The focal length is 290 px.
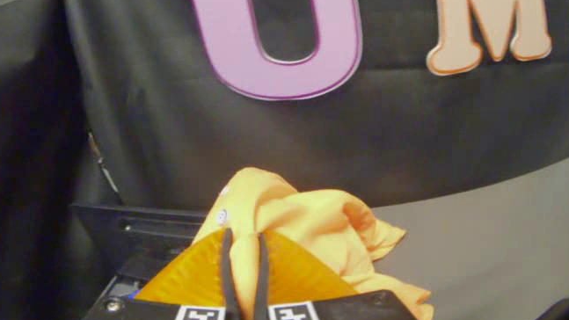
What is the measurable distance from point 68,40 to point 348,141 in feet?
1.868

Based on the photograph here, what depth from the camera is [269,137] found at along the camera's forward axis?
0.515 metres

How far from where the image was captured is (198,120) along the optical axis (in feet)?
1.681

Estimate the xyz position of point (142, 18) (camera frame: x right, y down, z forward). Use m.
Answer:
(-0.249, -0.281, 0.406)

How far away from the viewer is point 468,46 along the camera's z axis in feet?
1.203

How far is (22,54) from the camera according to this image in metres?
0.288

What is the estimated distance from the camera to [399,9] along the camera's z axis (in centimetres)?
35.6

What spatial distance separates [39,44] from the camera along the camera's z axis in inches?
12.47

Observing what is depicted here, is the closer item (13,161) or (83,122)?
(13,161)

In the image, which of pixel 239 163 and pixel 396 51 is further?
pixel 239 163

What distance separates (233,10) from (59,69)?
34.8 cm

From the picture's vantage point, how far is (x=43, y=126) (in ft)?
1.237

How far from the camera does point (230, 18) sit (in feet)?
1.314

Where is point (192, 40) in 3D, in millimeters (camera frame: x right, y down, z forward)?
(-156, -231, 433)

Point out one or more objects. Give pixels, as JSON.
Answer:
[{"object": "crumpled orange garment", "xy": [324, 222]}, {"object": "grey tabletop", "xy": [505, 250]}]

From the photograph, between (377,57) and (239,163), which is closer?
(377,57)

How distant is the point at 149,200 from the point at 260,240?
1.786 ft

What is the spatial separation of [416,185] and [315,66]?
1.074 feet
